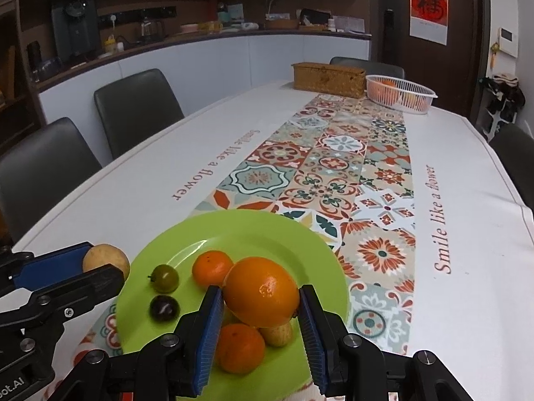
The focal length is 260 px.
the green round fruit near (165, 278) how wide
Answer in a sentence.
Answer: The true width of the green round fruit near (165, 278) is 29 millimetres.
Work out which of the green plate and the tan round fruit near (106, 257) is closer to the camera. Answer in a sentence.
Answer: From the camera's viewpoint, the closer of the green plate and the tan round fruit near (106, 257) is the tan round fruit.
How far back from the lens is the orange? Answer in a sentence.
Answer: The camera sees the orange at a depth of 105 millimetres.
